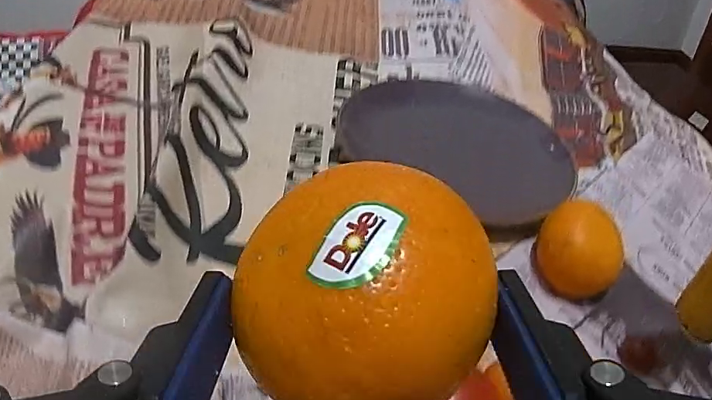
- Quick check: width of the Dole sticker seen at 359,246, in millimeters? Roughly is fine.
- 13 mm
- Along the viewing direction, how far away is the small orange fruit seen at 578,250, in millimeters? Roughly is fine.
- 260 mm
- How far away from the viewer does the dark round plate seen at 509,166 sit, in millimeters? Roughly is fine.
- 372 mm
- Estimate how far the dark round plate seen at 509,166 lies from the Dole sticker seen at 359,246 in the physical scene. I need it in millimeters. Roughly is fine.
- 306 mm
